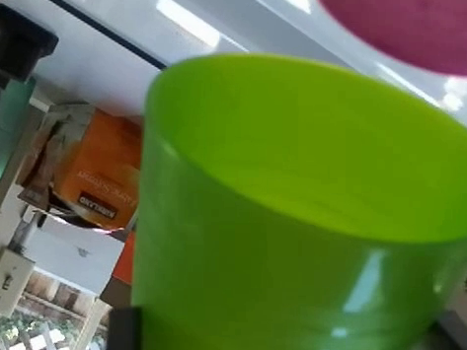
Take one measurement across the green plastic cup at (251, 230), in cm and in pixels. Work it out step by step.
Physical size: about 6.5 cm
Edge pixels: (144, 152), (410, 347)
Size in pixels = sqrt((410 - 144)^2 + (347 - 152)^2) = 330 px
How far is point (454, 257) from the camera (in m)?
0.13
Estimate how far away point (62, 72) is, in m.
0.78
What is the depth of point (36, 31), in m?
0.64
